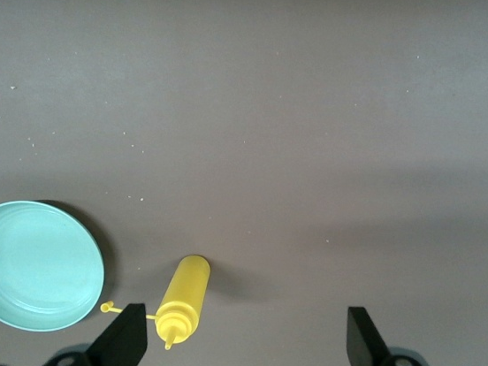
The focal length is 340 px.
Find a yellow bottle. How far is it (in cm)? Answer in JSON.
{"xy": [177, 316], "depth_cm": 36.5}
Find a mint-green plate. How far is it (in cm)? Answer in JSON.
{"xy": [45, 263], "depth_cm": 50.1}
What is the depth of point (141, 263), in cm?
50.9
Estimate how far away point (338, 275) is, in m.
0.514
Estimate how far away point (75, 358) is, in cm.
10.8
